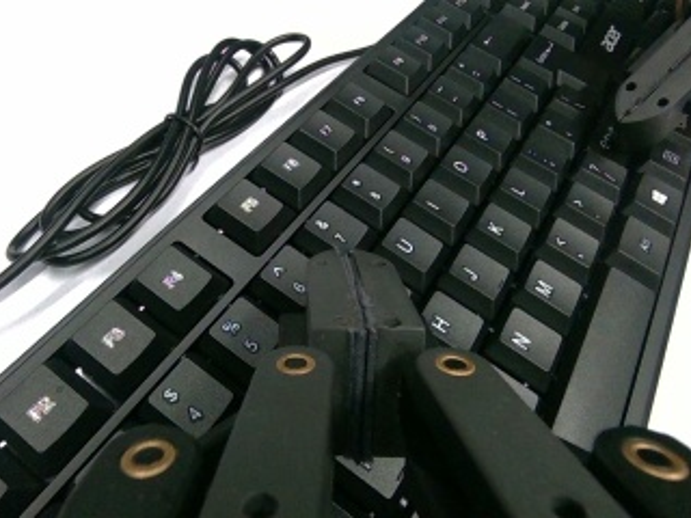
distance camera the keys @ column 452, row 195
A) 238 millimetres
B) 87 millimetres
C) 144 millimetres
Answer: C
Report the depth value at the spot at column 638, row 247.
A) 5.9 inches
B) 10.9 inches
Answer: A
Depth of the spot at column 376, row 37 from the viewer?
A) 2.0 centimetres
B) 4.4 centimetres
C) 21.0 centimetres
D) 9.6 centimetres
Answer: C
